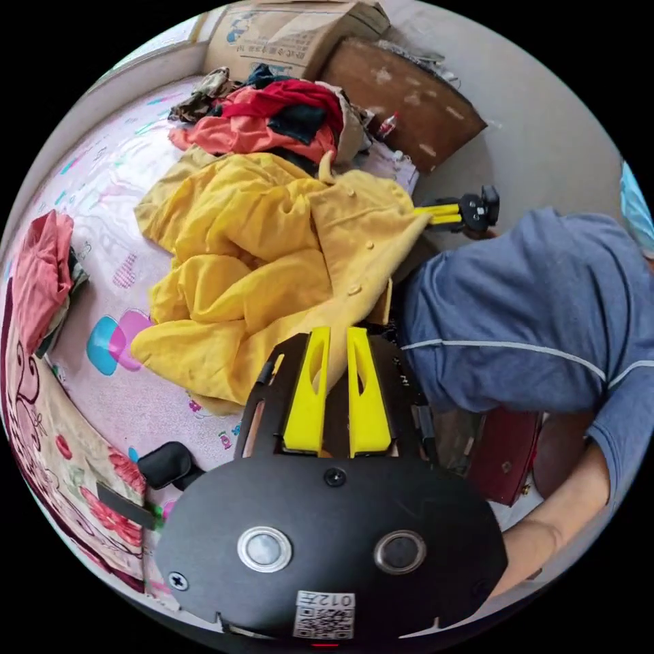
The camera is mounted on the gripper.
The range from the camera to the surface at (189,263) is 10.2 inches.
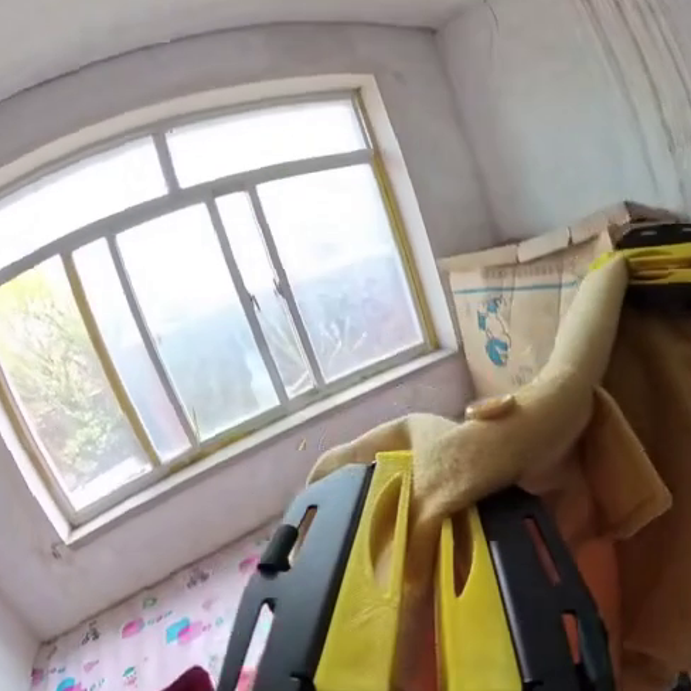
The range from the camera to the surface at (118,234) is 71.8 inches.
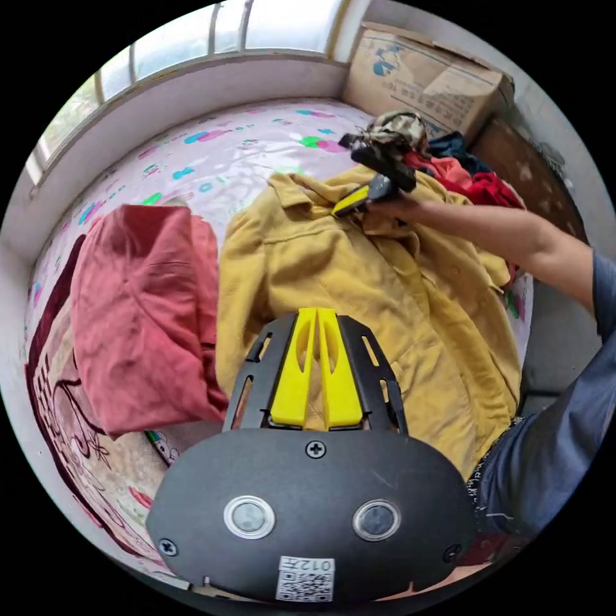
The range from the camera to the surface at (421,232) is 13.2 inches.
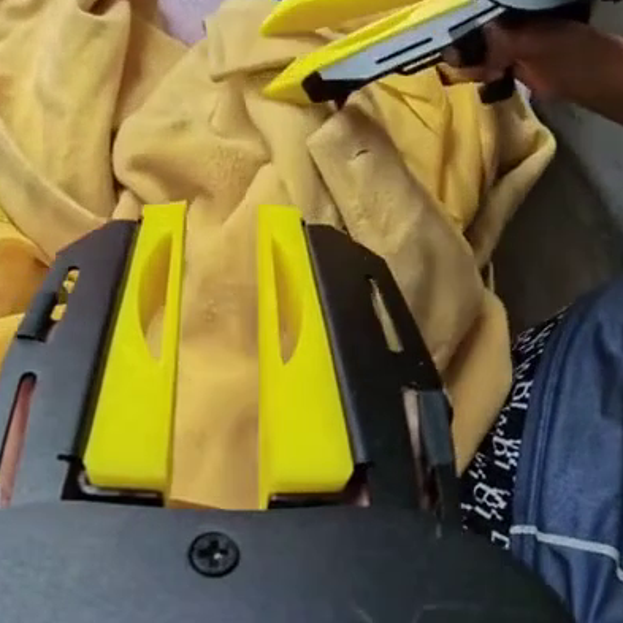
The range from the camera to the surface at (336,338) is 3.5 inches.
